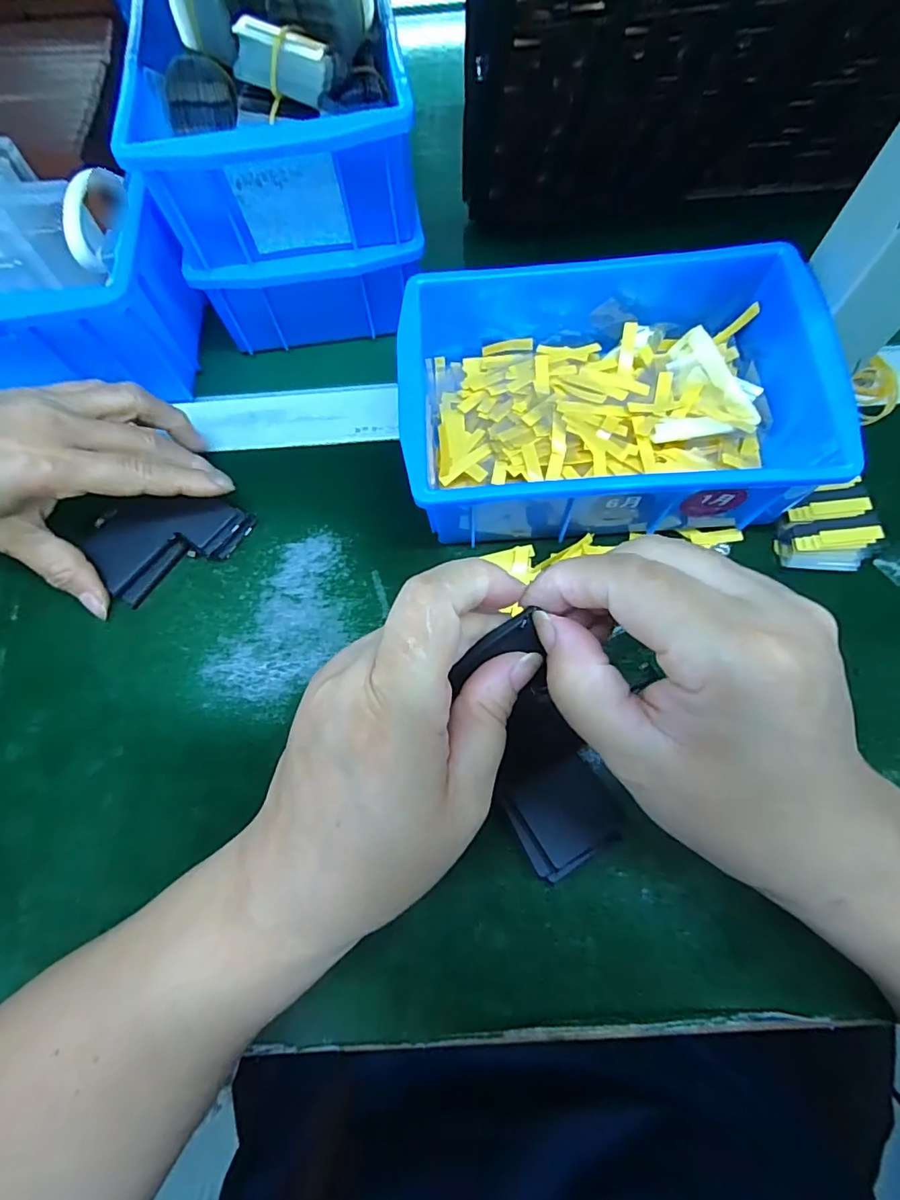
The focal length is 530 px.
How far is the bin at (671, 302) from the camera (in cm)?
27.4
